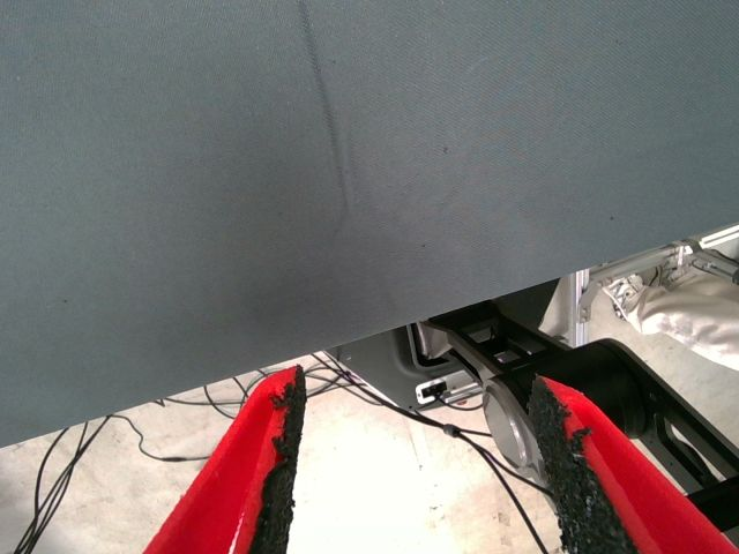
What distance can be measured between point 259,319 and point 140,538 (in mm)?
1744

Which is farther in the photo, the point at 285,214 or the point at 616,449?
the point at 285,214

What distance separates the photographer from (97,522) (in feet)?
4.729

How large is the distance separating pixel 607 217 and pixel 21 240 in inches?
10.54

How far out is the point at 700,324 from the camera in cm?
141.5

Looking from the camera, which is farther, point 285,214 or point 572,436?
point 285,214

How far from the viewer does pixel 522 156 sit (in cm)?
20.9

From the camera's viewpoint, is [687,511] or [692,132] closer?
[687,511]

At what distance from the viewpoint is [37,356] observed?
0.620 ft

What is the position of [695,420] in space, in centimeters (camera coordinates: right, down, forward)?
(33.5, 14.6, 46.7)

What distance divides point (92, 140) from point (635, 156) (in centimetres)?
24.3

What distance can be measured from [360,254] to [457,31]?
3.96 inches

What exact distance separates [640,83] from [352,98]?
0.454 feet

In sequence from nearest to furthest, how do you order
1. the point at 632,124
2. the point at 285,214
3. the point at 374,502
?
1. the point at 285,214
2. the point at 632,124
3. the point at 374,502

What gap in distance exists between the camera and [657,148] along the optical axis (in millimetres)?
227

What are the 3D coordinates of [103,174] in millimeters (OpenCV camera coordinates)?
(-103, -40, 167)

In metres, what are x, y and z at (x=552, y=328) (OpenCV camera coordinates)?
(0.548, 0.146, 1.402)

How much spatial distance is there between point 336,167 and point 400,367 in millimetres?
842

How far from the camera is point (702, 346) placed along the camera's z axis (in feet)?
4.721

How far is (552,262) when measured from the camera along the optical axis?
0.788 ft

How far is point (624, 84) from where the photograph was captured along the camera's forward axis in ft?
0.680

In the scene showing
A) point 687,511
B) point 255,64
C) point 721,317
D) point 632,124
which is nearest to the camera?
point 687,511

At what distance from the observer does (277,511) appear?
6.9 centimetres
